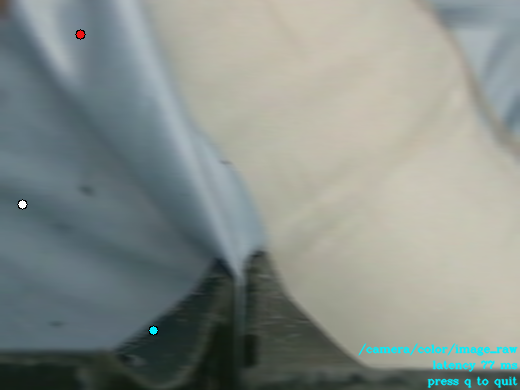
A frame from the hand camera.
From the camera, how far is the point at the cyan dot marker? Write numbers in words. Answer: nine centimetres
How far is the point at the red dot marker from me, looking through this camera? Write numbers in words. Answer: seventeen centimetres
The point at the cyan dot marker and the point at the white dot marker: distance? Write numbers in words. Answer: eleven centimetres
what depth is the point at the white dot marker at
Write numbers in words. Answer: eighteen centimetres
